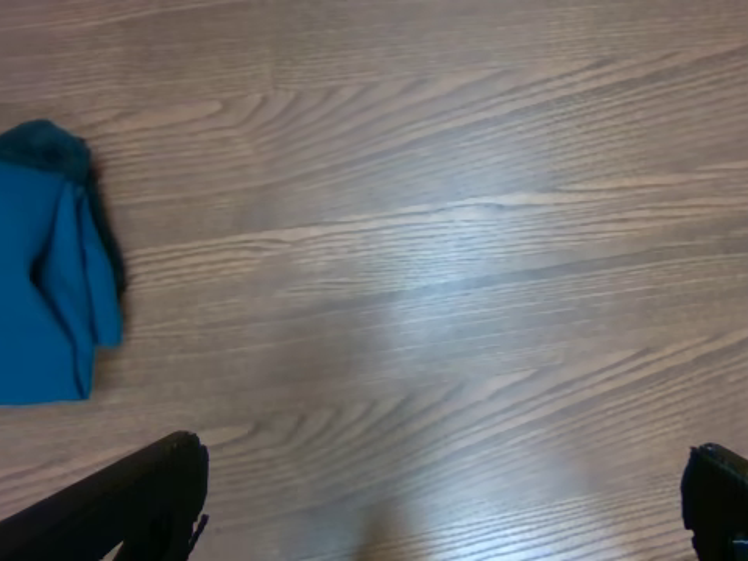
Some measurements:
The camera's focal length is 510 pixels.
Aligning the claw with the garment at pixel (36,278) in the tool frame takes 11.1 inches left and 3.0 inches down.
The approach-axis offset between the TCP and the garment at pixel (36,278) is 9.3 inches.
